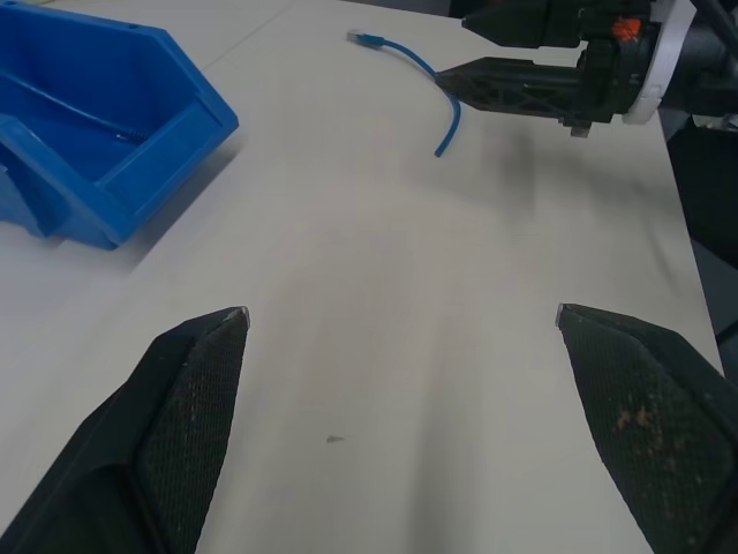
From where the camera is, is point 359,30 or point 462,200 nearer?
point 462,200

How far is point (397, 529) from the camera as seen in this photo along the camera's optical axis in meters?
0.167

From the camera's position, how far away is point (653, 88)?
22.5 centimetres

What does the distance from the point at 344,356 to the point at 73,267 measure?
0.161 metres

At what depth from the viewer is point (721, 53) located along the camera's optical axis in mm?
214

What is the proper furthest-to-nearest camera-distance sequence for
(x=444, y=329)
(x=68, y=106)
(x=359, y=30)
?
(x=359, y=30) → (x=68, y=106) → (x=444, y=329)

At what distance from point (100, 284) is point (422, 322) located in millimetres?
172

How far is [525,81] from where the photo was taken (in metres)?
0.248

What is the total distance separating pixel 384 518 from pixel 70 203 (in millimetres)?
209

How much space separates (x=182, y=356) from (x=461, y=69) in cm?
24.2

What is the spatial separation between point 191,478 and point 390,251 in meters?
0.208

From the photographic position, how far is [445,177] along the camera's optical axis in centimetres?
32.1

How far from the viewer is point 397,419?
0.197 m

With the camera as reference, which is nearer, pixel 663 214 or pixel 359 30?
pixel 663 214

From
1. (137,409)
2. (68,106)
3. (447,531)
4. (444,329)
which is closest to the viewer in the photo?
(137,409)

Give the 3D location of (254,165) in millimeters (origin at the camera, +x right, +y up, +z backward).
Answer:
(-81, 80, -322)

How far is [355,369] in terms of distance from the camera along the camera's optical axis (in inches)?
8.40

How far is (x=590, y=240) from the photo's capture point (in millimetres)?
281

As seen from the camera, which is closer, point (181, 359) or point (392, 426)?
point (181, 359)

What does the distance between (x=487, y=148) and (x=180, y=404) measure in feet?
1.075

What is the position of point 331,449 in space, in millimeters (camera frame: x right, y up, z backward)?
(-15, -70, -186)

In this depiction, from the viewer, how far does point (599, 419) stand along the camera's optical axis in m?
0.086

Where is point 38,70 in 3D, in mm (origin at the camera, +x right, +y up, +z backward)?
(-234, 147, -319)
